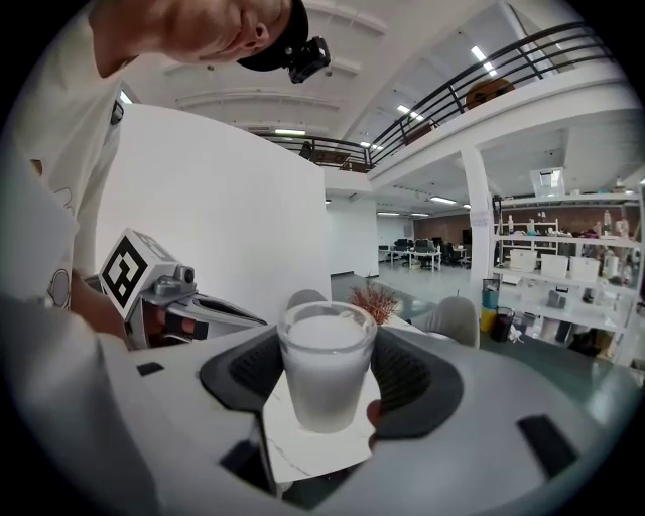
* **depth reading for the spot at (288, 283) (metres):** 1.42
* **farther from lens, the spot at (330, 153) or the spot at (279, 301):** spot at (330, 153)
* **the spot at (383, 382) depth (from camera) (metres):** 0.07
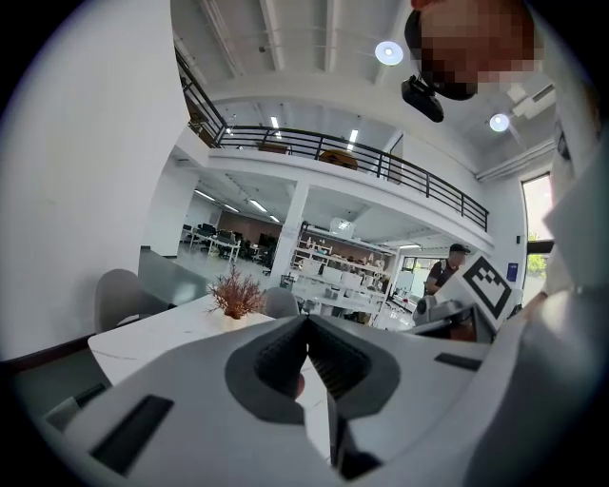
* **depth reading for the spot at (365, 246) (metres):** 2.75
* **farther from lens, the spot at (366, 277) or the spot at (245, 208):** spot at (245, 208)
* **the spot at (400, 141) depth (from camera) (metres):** 3.13
